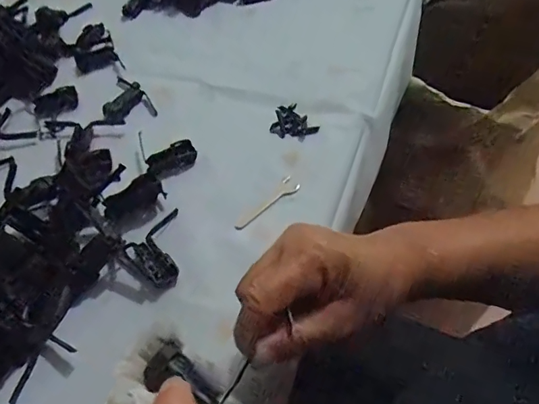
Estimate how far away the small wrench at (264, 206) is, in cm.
39.7
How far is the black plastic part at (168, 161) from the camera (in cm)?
42.9
